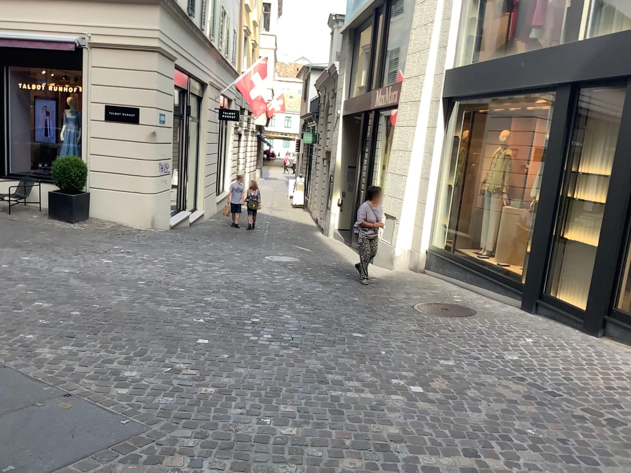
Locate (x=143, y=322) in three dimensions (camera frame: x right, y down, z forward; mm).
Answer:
(-1511, 777, 4719)

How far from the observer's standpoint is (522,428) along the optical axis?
312cm

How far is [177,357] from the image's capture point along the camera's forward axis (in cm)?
393

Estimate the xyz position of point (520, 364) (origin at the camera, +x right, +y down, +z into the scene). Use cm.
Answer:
(176, 107, 438)

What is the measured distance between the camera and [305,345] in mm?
4520

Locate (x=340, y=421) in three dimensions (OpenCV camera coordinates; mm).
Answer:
(173, 1075, 3043)

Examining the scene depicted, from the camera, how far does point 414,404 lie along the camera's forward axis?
3391mm

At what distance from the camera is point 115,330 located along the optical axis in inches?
175

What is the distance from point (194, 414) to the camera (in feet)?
9.84

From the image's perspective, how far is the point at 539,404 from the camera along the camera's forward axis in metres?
3.54

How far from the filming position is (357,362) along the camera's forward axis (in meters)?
4.17

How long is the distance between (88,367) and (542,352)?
3862 mm

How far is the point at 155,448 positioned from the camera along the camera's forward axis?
8.44 ft

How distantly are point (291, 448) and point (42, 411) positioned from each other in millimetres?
1394
